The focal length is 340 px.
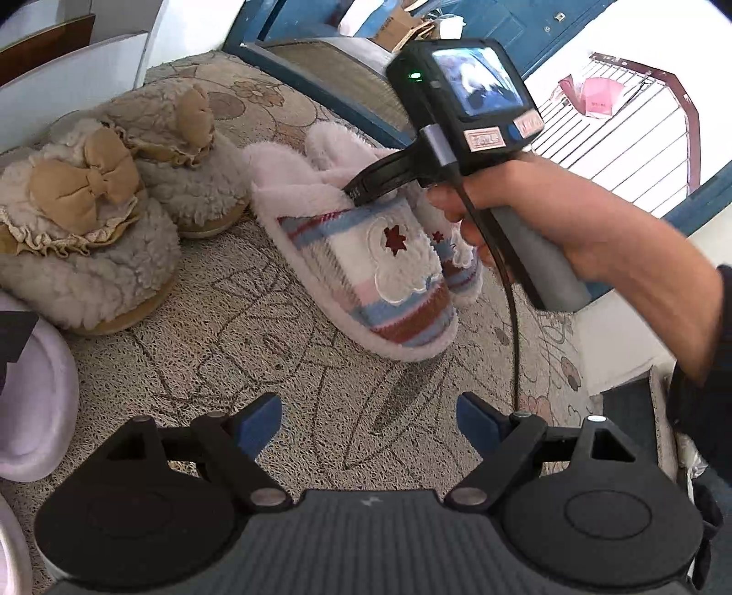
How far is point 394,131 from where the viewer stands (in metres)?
0.54

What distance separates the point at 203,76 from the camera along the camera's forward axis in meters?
0.36

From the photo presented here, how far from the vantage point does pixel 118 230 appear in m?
0.16

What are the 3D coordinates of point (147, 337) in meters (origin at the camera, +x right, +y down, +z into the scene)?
(-0.147, 0.013, 0.194)

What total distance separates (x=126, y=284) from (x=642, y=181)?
1957 millimetres

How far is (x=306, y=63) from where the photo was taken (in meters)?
0.65

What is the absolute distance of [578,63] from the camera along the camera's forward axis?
1555 mm

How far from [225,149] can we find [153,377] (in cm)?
19.1

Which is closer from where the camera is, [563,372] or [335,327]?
[335,327]

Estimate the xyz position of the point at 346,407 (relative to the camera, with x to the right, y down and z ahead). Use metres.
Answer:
(-0.017, 0.069, 0.256)

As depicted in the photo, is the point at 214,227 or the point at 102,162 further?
the point at 214,227

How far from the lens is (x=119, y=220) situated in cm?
16.2

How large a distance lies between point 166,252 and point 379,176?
0.14 m

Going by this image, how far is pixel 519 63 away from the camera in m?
1.80

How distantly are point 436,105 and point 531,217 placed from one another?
0.246 feet

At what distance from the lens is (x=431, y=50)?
13.5 centimetres

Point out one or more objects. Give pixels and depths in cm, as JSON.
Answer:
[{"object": "bow slippers", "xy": [92, 214], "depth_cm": 14.0}]

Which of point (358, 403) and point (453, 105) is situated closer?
point (453, 105)
